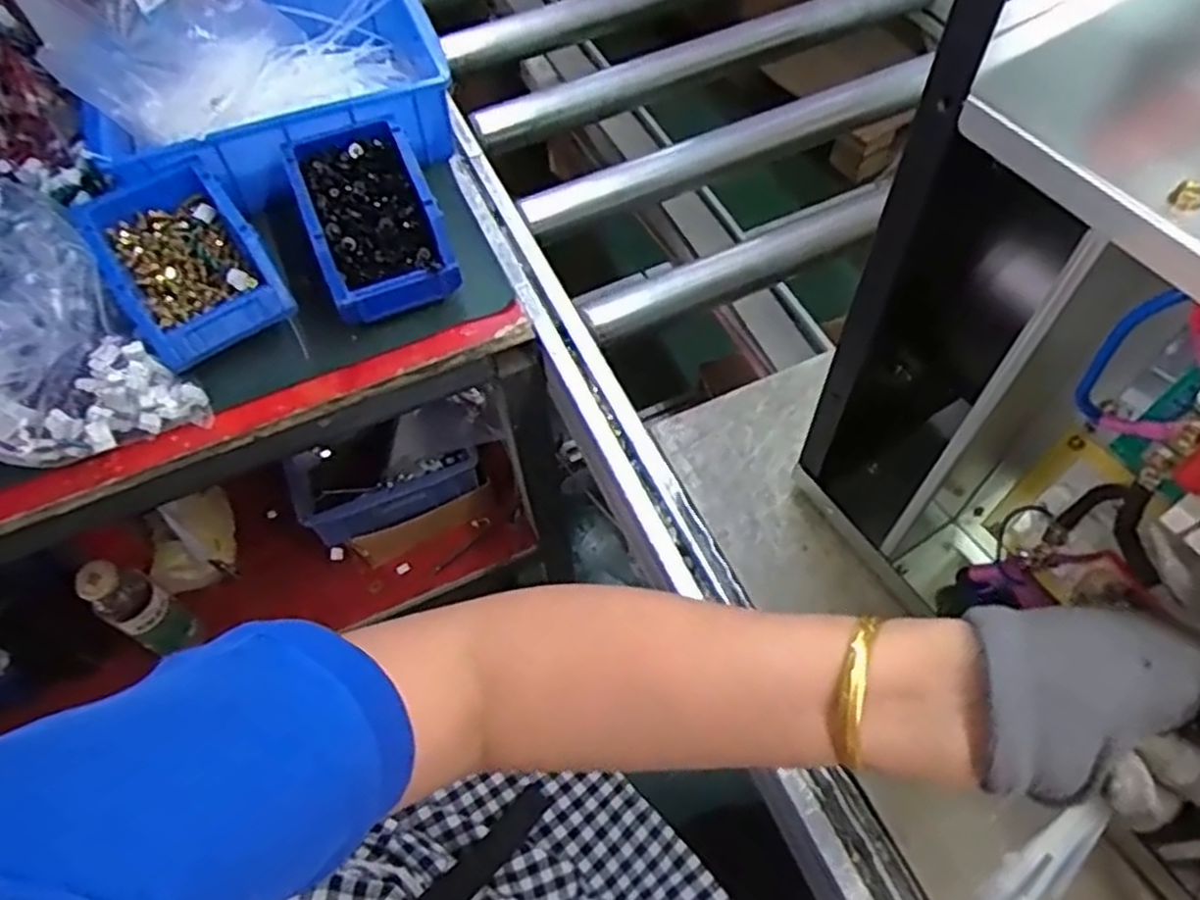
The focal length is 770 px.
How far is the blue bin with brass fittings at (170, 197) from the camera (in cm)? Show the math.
Edge pixels: (142, 180), (229, 347)
Actual size ~ 14.9 cm
Size in the image = sqrt((229 - 142)**2 + (347 - 180)**2) = 188 px
Depth = focal length * actual size / size in the image = 770 * 14.9 / 188 = 61.0 cm
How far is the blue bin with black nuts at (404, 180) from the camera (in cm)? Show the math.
Edge pixels: (333, 130), (395, 315)
Actual size ~ 15.9 cm
Size in the image = sqrt((395 - 333)**2 + (315 - 130)**2) = 195 px
Depth = focal length * actual size / size in the image = 770 * 15.9 / 195 = 62.8 cm
